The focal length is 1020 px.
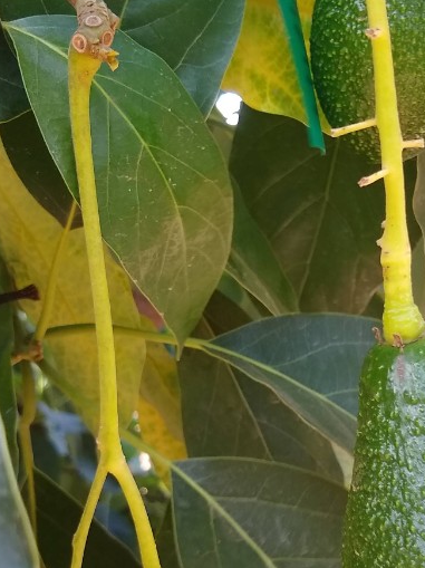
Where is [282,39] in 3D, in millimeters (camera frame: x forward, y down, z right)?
(549, -128, 38)

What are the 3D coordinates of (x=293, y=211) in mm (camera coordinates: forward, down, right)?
(670, -47, 54)

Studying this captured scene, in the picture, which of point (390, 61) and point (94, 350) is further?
point (94, 350)

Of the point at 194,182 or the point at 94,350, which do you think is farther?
the point at 94,350

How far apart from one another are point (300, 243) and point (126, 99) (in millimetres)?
254

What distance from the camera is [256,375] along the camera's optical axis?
59cm

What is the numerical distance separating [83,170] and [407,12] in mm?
165

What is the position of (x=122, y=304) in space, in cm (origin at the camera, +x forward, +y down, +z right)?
(64, 1, -6)

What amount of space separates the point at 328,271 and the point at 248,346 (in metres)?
0.11

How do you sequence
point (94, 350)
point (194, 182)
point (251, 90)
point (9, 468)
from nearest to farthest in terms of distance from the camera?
point (9, 468), point (194, 182), point (251, 90), point (94, 350)

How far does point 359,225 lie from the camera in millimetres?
666

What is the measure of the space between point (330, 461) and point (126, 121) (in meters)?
0.35

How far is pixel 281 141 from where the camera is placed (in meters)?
0.67

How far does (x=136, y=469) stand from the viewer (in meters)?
1.43

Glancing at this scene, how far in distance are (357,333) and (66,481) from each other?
571 mm

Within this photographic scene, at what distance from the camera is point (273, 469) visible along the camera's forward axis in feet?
1.90

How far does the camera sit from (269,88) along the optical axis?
546 mm

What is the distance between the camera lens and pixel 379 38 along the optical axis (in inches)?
13.7

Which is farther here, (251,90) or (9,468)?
(251,90)

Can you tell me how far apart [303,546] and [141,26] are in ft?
0.93

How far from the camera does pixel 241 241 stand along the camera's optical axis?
23.5 inches

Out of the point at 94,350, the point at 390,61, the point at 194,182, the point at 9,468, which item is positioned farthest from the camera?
the point at 94,350

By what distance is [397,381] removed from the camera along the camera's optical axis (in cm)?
38
